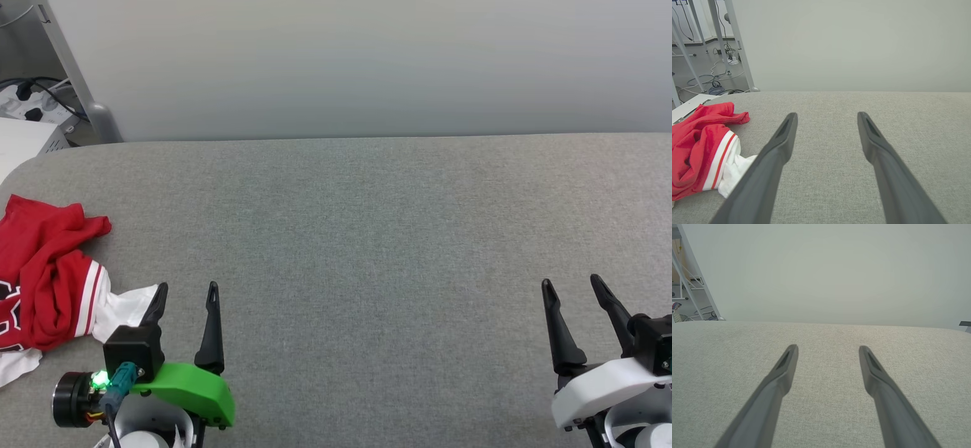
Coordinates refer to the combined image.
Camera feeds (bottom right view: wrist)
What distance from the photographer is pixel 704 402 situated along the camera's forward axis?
0.815 feet

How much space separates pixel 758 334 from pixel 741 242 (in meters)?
0.419

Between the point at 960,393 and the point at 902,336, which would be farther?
the point at 902,336

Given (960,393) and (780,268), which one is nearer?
(960,393)

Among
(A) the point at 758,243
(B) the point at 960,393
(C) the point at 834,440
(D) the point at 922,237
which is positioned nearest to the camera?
(C) the point at 834,440

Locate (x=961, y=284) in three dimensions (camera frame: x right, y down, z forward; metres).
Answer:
(0.495, -0.181, 0.517)

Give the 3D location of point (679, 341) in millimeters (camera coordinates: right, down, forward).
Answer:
(-394, 15, 412)

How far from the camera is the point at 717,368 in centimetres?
31.1

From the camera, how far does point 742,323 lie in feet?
1.625

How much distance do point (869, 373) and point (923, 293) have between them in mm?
619

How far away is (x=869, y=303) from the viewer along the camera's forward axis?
617 millimetres

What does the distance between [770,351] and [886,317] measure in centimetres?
49.8

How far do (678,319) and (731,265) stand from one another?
1101mm

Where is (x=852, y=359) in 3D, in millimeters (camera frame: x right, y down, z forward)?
(65, 49, 318)

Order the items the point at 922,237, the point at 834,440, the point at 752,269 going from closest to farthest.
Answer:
the point at 834,440 → the point at 922,237 → the point at 752,269

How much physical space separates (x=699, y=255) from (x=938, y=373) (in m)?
0.942

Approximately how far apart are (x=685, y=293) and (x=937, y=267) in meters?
2.760

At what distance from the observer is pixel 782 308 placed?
0.717 m

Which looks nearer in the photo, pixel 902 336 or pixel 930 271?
pixel 902 336

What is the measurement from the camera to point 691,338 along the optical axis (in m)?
0.421

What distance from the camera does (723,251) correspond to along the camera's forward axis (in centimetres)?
61.7

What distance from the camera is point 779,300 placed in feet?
2.280

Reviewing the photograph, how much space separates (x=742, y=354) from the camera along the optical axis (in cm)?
34.4
